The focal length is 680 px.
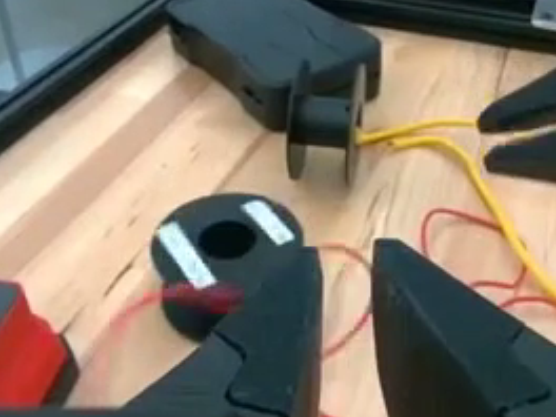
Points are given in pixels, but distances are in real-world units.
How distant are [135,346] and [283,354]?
24.7 cm

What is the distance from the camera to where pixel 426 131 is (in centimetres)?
42.6

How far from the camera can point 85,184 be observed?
1.298 ft

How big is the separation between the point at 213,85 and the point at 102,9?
1982mm

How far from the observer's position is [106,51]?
0.495 meters

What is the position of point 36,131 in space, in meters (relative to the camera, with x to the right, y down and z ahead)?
(-0.155, -0.050, 0.438)

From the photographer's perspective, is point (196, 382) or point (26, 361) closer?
point (196, 382)

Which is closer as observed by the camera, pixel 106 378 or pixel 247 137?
pixel 106 378

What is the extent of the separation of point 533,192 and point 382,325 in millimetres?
311

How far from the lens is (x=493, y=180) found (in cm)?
38.6

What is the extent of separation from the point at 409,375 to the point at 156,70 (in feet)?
1.452

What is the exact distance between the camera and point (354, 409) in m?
0.278

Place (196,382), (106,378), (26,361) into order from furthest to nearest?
(106,378)
(26,361)
(196,382)

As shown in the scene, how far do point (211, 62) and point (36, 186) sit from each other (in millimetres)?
151

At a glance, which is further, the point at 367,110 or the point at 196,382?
the point at 367,110

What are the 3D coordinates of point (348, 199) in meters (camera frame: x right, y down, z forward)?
(0.039, -0.006, 0.379)

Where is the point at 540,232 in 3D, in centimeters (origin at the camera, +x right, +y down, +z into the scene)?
(13.5, 1.2, 35.3)

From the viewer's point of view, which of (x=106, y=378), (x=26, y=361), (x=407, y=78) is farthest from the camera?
(x=407, y=78)

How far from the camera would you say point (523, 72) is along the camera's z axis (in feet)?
1.566

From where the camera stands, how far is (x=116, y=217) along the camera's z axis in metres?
0.372

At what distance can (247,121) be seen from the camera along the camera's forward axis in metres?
0.443

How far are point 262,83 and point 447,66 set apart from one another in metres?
0.154

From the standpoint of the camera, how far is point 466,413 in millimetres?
68
